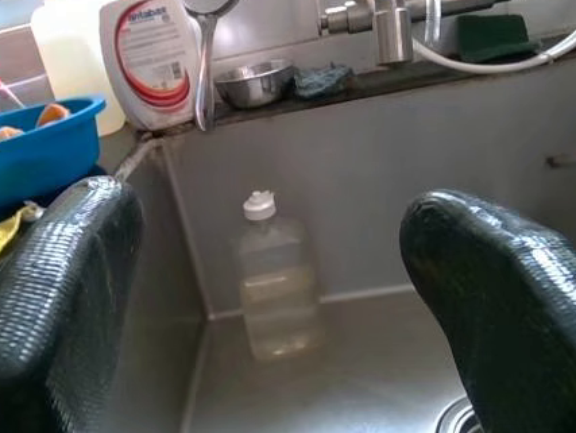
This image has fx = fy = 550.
From where this photo was taken, how far away is the surface at (x=221, y=122)?

0.524 metres.

I need the depth offset of the surface at (x=395, y=355) relative to the surface at (x=46, y=270), please.

0.462 metres.

Order the surface at (x=89, y=220) and the surface at (x=310, y=403) by distance to the camera: which is closest?

The surface at (x=89, y=220).

Need depth of the surface at (x=358, y=370) from the camera.

0.518 metres.

What's the 3D distance the surface at (x=89, y=220) to the surface at (x=366, y=151)?

0.479 metres.

